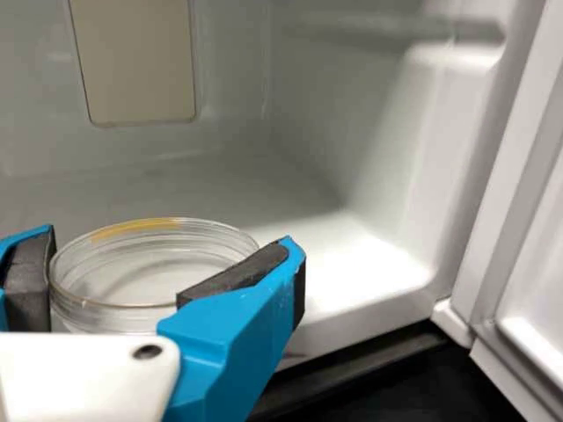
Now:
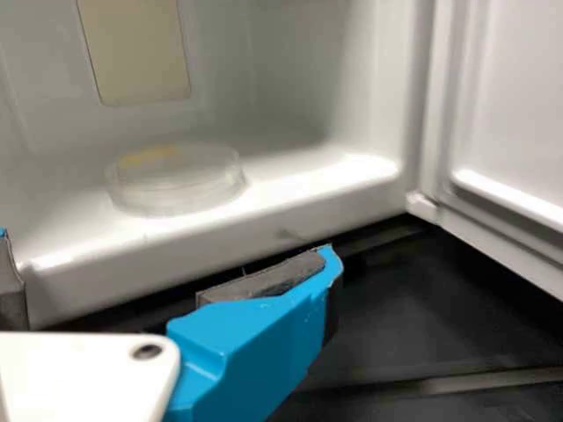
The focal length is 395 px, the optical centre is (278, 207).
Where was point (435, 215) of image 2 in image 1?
[463, 338]
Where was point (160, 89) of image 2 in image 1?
[161, 113]
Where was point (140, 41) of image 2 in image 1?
[144, 59]
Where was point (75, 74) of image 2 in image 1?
[64, 88]
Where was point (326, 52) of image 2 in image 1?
[358, 113]
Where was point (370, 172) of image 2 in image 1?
[396, 274]
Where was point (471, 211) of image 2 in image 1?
[516, 363]
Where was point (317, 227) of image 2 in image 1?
[330, 344]
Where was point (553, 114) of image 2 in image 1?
out of view
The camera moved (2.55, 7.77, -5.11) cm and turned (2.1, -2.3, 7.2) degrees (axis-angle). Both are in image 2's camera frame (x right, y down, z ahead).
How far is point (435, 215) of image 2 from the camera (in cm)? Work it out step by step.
Same point in image 1: (463, 338)
Lens distortion: small
Corrected for the turn = (463, 338) rotated by (-2.1, 2.3, -7.2) degrees = (502, 331)
Shift in y = 331 − 215 = 116 px
Pixels from centre = 331 − 207 = 124 px
Depth = (focal length × move down − pixels from centre × move ahead) ÷ shift = (395 × 7.77 − 124 × (-5.11)) ÷ 116 = (3069.15 − (-633.64)) ÷ 116 = 3702.79 ÷ 116 = 31.9 cm
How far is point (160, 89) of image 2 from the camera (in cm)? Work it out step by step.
Same point in image 1: (161, 113)
Lens distortion: small
Corrected for the turn = (161, 113) rotated by (-2.1, 2.3, -7.2) degrees = (169, 143)
Shift in y = 143 − 89 = 54 px
Pixels from centre = 143 − 207 = -64 px
Depth = (focal length × move down − pixels from centre × move ahead) ÷ shift = (395 × 7.77 − (-64) × (-5.11)) ÷ 54 = (3069.15 − 327.04) ÷ 54 = 2742.11 ÷ 54 = 50.8 cm
